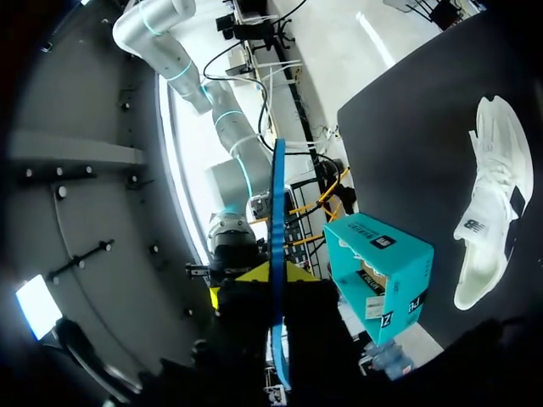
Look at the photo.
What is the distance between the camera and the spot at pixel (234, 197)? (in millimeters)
350 millimeters or so.
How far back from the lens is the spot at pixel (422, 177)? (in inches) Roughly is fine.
Somewhere near 11 inches.
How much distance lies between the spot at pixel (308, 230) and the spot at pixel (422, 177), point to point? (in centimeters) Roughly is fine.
I'd say 305 centimeters.
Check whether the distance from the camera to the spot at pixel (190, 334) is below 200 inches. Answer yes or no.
Yes
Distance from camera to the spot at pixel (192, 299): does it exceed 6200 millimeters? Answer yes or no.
No
